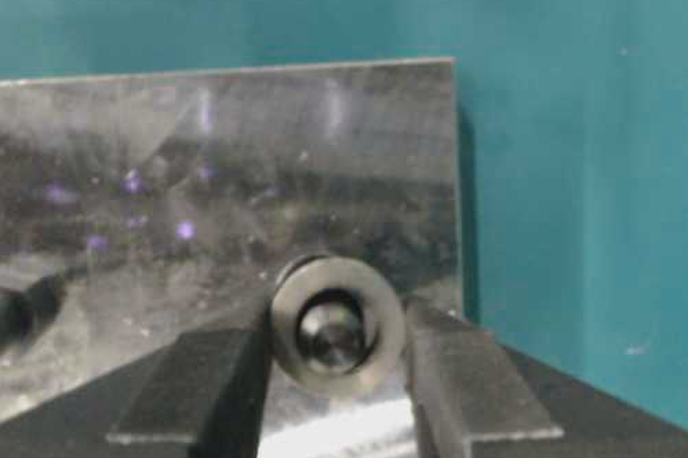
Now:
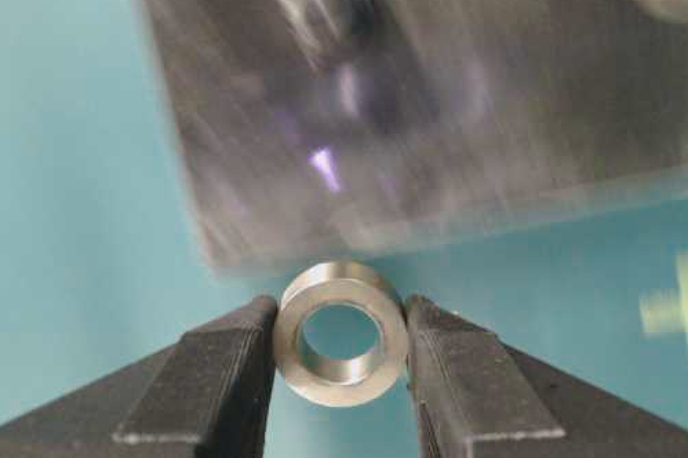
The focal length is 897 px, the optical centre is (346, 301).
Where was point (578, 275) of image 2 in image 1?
out of view
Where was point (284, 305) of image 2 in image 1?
moved
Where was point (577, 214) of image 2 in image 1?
out of view
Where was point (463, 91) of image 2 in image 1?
hidden
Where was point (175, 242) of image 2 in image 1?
out of view
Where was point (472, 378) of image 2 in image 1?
on the gripper
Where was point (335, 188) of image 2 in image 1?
out of view
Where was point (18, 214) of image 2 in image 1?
out of view
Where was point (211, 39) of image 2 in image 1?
out of view
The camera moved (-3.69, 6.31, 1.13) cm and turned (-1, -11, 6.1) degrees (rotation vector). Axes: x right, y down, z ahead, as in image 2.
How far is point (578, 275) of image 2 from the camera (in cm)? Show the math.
Same point in image 1: out of view, so can't triangulate
Depth ~ 23.7 cm
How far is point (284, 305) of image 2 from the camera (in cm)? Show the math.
Same point in image 1: it moved, so can't triangulate
Depth ~ 15.6 cm
